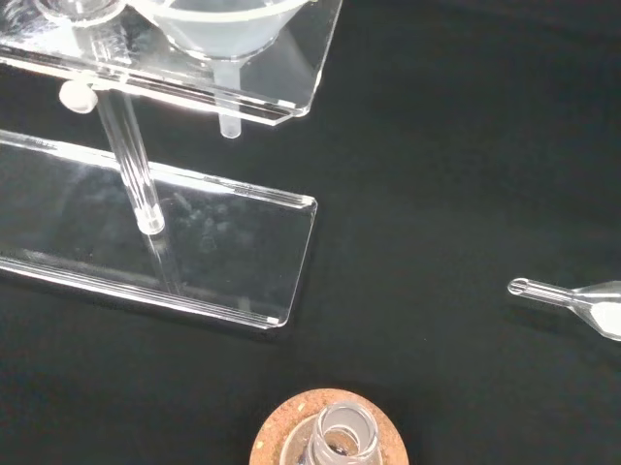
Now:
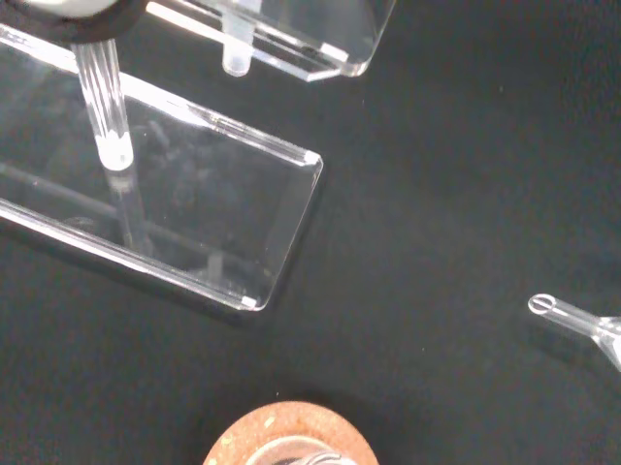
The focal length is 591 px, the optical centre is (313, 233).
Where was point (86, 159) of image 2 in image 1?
[128, 230]
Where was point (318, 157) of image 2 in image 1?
[313, 199]
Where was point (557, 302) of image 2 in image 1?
[531, 282]
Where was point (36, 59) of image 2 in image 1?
[79, 161]
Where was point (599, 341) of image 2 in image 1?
[575, 310]
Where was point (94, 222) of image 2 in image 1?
[140, 277]
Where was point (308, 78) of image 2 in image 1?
[272, 124]
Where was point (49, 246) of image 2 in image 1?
[108, 301]
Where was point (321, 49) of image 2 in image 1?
[278, 104]
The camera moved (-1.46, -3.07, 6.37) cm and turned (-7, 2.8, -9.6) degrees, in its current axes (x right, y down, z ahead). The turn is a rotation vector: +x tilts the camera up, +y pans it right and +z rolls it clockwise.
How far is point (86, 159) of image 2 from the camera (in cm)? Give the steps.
In image 1: (128, 230)
Lens distortion: small
Without the rotation = (128, 230) rotated by (7, -2.8, 9.6) degrees = (103, 123)
Disparity in y = 123 - 159 = -36 px
Pixels from centre = 123 - 233 = -110 px
Depth = (focal length * move down - pixels from centre * move ahead) / disparity = (591 * (-3.07) - (-110) * 6.37) / (-36) = (-1814.37 - (-700.7)) / (-36) = -1113.67 / (-36) = 30.9 cm
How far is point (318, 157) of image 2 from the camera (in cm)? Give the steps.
In image 1: (313, 199)
Lens distortion: small
Without the rotation = (313, 199) rotated by (7, -2.8, 9.6) degrees = (296, 124)
Disparity in y = 124 - 157 = -33 px
Pixels from centre = 124 - 233 = -109 px
Depth = (focal length * move down - pixels from centre * move ahead) / disparity = (591 * (-3.07) - (-109) * 6.37) / (-33) = (-1814.37 - (-694.33)) / (-33) = -1120.04 / (-33) = 33.9 cm
